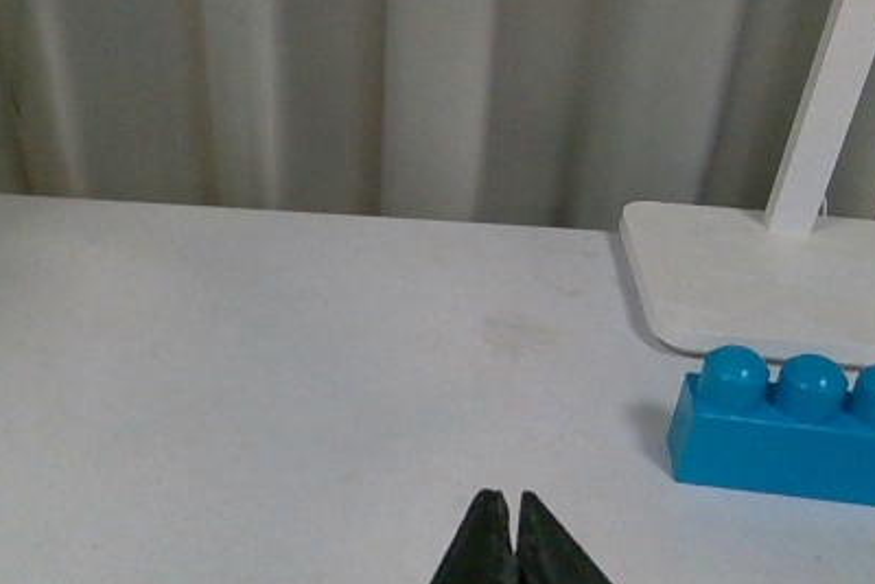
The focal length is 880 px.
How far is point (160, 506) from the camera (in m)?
0.37
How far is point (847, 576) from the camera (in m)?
0.35
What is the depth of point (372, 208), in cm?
70.4
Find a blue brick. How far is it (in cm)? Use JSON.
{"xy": [801, 434], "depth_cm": 36.7}
